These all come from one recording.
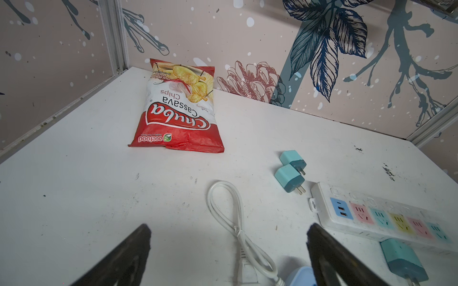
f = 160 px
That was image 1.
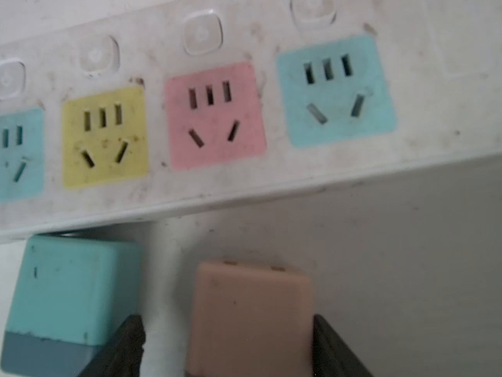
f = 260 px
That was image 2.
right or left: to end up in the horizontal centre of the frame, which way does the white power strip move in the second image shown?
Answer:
Left.
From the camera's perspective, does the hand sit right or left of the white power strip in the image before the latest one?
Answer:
Left.
